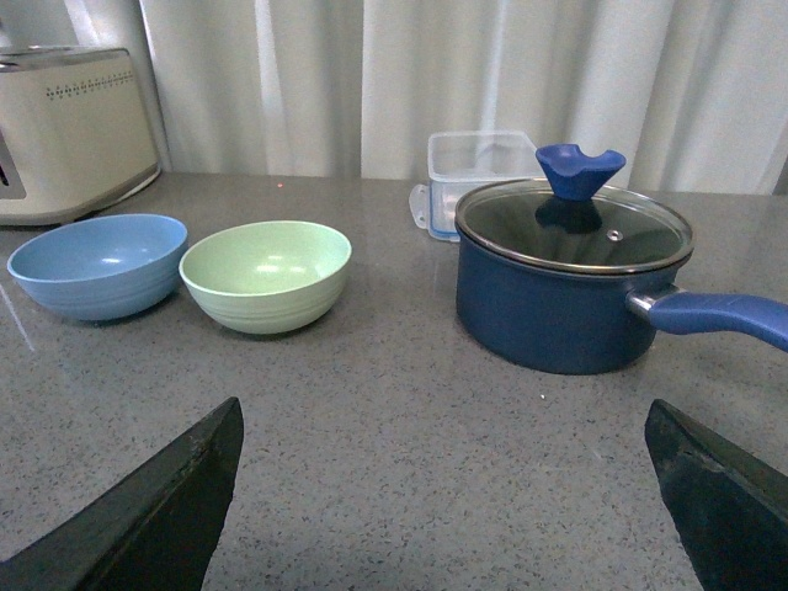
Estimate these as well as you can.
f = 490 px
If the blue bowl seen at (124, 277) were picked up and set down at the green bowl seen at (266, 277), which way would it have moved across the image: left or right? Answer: right
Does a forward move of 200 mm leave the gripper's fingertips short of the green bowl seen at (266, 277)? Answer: yes
